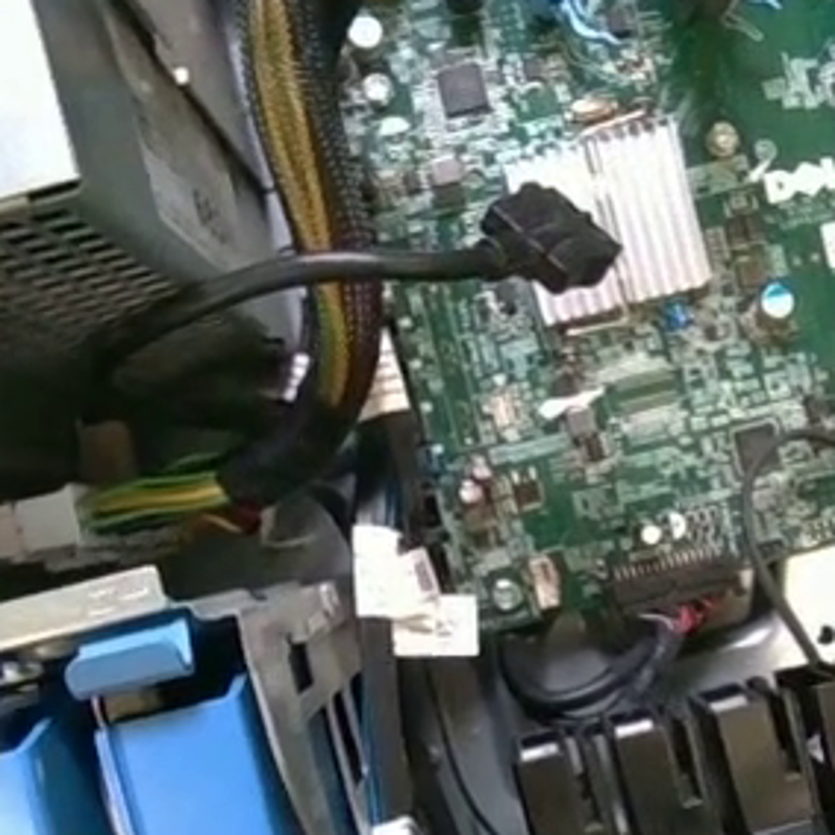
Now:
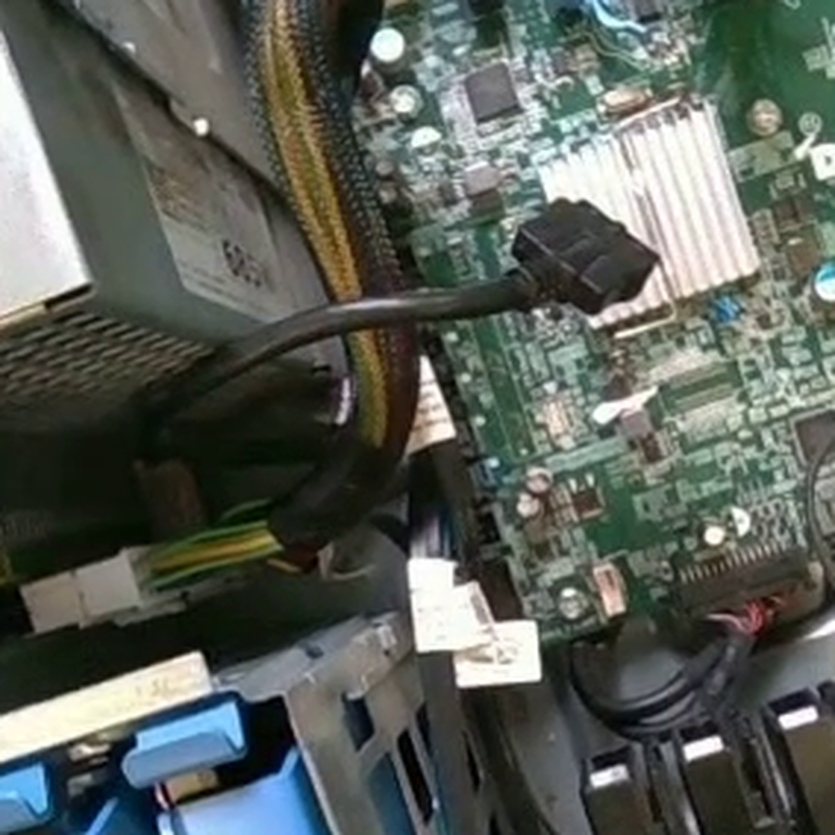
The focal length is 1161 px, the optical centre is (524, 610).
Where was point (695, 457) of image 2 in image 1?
[636, 459]
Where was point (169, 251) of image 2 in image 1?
[148, 179]
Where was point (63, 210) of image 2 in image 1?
[57, 105]
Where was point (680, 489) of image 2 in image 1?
[620, 489]
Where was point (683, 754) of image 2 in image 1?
[615, 735]
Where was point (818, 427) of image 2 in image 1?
[756, 439]
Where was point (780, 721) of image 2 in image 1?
[712, 707]
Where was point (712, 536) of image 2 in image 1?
[649, 535]
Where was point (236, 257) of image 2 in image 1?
[205, 209]
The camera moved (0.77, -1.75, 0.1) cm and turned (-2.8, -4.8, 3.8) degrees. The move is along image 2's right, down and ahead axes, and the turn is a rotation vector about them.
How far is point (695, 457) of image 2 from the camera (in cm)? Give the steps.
In image 1: (636, 459)
Lens distortion: small
With the camera's turn undone = (636, 459) rotated by (2.8, 4.8, -3.8) degrees = (724, 388)
Parallax in y = 388 - 457 = -69 px
Pixels from centre = 388 - 610 = -222 px
Depth = (focal length * move down - pixels from centre * move ahead) / parallax = (1161 * (-1.75) - (-222) * 0.1) / (-69) = (-2031.75 - (-22.2)) / (-69) = -2009.55 / (-69) = 29.1 cm
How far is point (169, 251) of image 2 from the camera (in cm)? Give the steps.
In image 1: (148, 179)
Lens distortion: small
With the camera's turn undone = (148, 179) rotated by (2.8, 4.8, -3.8) degrees = (218, 147)
Parallax in y = 147 - 251 = -104 px
Pixels from centre = 147 - 610 = -463 px
Depth = (focal length * move down - pixels from centre * move ahead) / parallax = (1161 * (-1.75) - (-463) * 0.1) / (-104) = (-2031.75 - (-46.3)) / (-104) = -1985.45 / (-104) = 19.1 cm
